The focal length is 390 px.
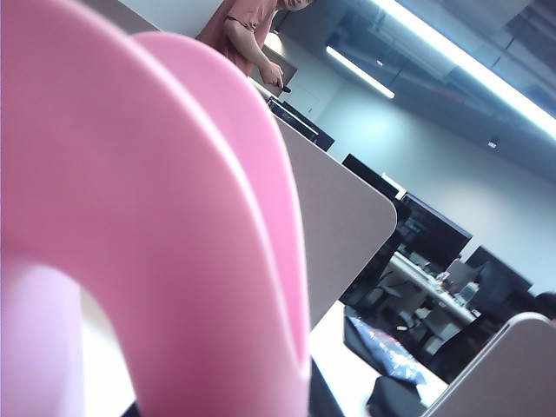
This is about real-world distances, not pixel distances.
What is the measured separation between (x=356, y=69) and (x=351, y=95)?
38.6 centimetres

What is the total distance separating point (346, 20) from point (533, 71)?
254.3 centimetres

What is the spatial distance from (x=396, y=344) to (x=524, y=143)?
432.0 cm

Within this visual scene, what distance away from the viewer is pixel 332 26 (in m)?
5.487

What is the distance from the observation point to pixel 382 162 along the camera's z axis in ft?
17.417

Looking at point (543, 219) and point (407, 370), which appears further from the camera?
point (543, 219)

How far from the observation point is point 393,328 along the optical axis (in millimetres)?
3468

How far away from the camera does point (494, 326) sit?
241.0 cm

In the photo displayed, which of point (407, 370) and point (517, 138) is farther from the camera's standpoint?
point (517, 138)

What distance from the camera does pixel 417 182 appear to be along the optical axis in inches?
197.73

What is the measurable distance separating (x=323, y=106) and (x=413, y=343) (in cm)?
375.0

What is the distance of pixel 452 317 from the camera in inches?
134.65

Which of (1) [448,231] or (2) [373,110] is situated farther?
(2) [373,110]

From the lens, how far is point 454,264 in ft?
12.279

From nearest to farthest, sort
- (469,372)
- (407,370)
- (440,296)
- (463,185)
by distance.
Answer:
(469,372) < (407,370) < (440,296) < (463,185)

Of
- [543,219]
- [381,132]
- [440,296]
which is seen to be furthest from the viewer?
[381,132]

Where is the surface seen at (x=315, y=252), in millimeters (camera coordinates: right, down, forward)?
(45, 62, 540)

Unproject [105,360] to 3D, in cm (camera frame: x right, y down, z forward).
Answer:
(-20.8, 17.9, 46.6)

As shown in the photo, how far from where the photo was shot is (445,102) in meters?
5.141

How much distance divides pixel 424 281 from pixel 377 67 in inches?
123.54

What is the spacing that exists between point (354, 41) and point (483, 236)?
301.3cm

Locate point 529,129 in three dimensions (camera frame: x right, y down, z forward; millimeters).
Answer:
(2830, -899, 4557)

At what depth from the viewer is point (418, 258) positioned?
13.221 ft
